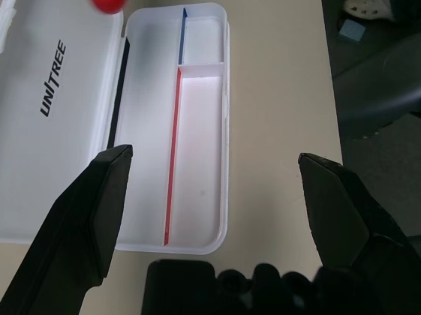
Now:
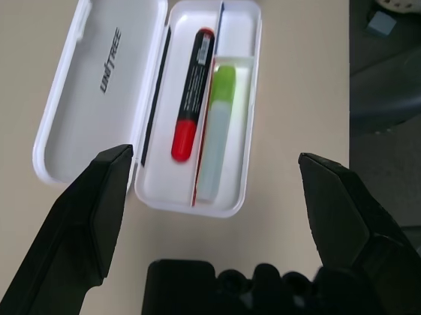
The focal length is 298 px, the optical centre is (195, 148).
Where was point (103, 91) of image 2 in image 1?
[45, 114]
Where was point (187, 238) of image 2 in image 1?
hidden
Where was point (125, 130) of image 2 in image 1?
[80, 156]
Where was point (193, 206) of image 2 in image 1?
[166, 245]
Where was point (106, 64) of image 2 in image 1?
[48, 83]
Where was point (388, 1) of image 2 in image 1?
[355, 8]
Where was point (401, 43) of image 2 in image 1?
[373, 48]
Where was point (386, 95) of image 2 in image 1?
[369, 96]
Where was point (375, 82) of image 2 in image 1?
[357, 84]
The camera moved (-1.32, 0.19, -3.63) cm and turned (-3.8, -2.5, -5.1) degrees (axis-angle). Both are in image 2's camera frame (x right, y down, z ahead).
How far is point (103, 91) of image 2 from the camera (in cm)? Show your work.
In image 1: (45, 114)
Lens distortion: small
Without the rotation = (45, 114) rotated by (3.8, 2.5, 5.1) degrees = (64, 82)
Disparity in x = 64 - 103 = -39 px
Pixels from centre = 64 - 195 = -131 px
Depth = (focal length * move right - pixels from centre * move ahead) / disparity = (298 * (-1.32) - (-131) * (-3.63)) / (-39) = (-393.36 - 475.53) / (-39) = -868.89 / (-39) = 22.3 cm
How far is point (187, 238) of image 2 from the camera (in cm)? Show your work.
In image 1: hidden, so can't triangulate
Estimated depth: about 22.9 cm
